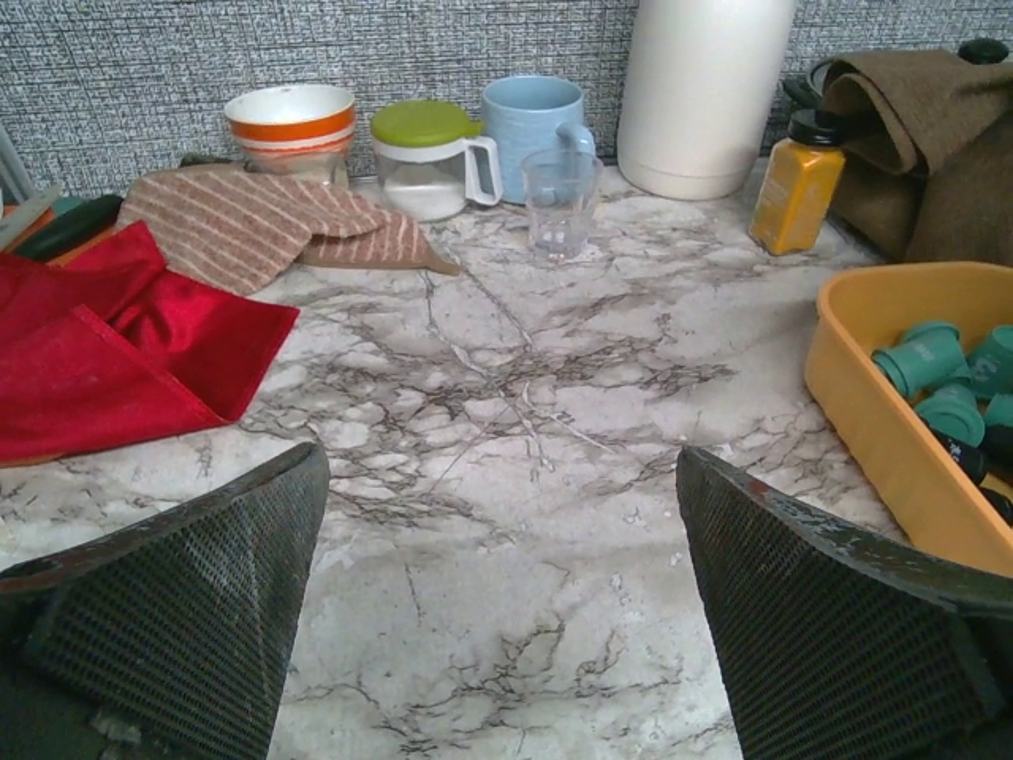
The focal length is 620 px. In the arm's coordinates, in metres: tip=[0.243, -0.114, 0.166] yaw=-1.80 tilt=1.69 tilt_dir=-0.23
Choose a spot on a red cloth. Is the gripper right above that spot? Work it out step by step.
Red cloth: at (124, 352)
Spot straight below the gripper: (489, 706)
Offset right in the picture ≈ -0.215 m
Offset up in the picture ≈ 0.176 m
Picture right, in the arm's axes = (cos(yaw), sin(yaw)) = (cos(-1.80), sin(-1.80)) = (-0.227, -0.974)
Picture up, in the arm's axes = (-sin(yaw), cos(yaw)) = (0.974, -0.227)
Move = offset right × picture right + offset up × picture up = -0.215 × (-0.227, -0.974) + 0.176 × (0.974, -0.227) = (0.220, 0.169) m
New position = tip + move = (0.243, -0.114) + (0.220, 0.169) = (0.463, 0.055) m
Length of the move = √(0.220² + 0.169²) = 0.277 m
Lined up (within 0.02 m)? 0.277 ≥ 0.02, so no
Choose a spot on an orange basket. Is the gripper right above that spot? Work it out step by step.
Orange basket: at (871, 304)
Spot straight below the gripper: (489, 706)
Offset right in the picture ≈ 0.244 m
Offset up in the picture ≈ 0.229 m
Picture right, in the arm's axes = (cos(yaw), sin(yaw)) = (cos(-1.80), sin(-1.80)) = (-0.227, -0.974)
Picture up, in the arm's axes = (-sin(yaw), cos(yaw)) = (0.974, -0.227)
Move = offset right × picture right + offset up × picture up = 0.244 × (-0.227, -0.974) + 0.229 × (0.974, -0.227) = (0.168, -0.290) m
New position = tip + move = (0.243, -0.114) + (0.168, -0.290) = (0.411, -0.404) m
Length of the move = √(0.168² + (-0.290)²) = 0.335 m
Lined up (within 0.02 m)? 0.335 ≥ 0.02, so no
